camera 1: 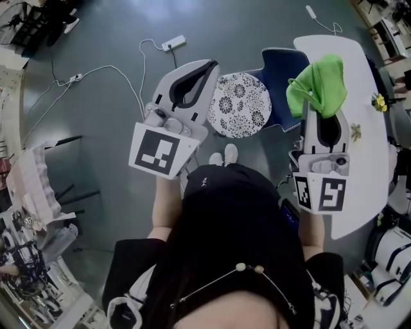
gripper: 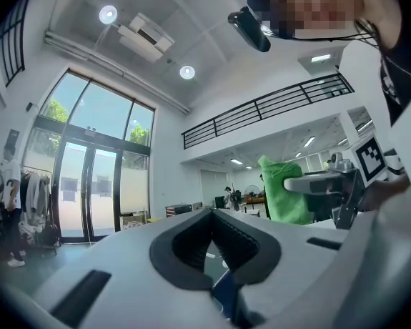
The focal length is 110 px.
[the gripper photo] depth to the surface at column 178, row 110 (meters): 4.4
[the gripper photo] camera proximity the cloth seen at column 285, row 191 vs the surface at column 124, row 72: cloth seen at column 285, row 191
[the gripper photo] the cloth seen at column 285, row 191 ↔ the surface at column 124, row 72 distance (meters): 4.4
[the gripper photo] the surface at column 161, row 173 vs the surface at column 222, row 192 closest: surface at column 161, row 173
